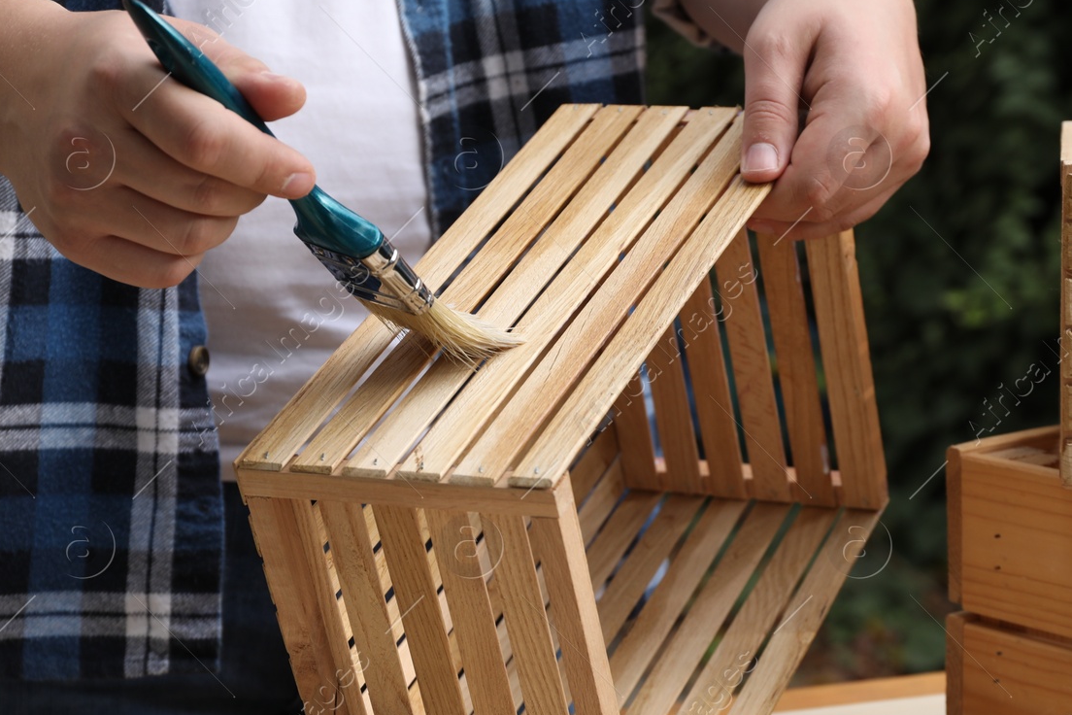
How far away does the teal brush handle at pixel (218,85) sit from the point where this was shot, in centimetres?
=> 76.8 cm
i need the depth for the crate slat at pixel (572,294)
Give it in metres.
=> 0.854 m
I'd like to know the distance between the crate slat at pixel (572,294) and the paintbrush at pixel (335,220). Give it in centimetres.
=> 11.8 cm
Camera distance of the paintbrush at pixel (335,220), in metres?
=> 0.783 m
